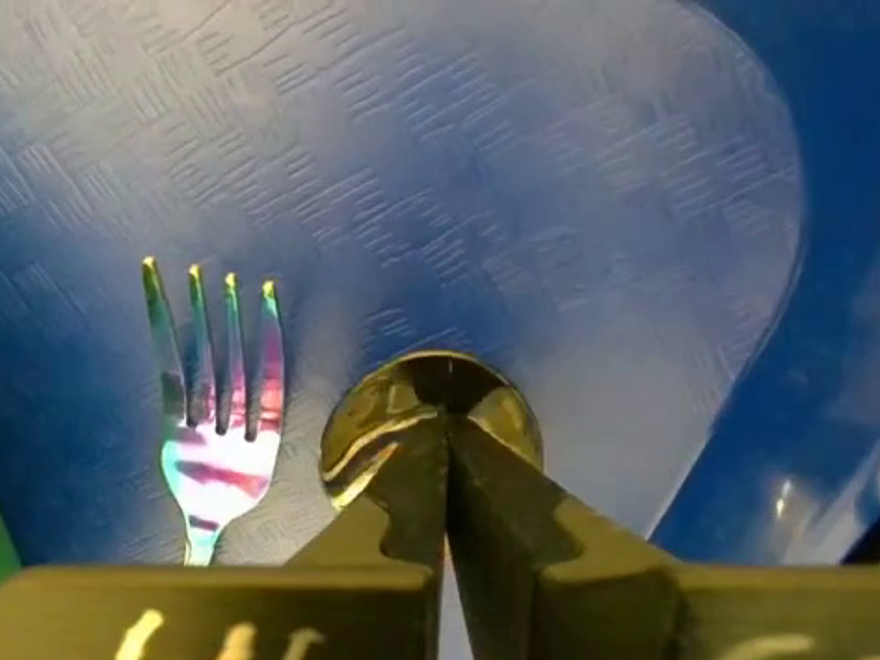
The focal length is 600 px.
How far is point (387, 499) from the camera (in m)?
0.072
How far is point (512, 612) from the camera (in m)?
0.066
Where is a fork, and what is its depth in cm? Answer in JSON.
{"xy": [218, 448], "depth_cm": 12.1}
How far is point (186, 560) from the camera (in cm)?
13.3
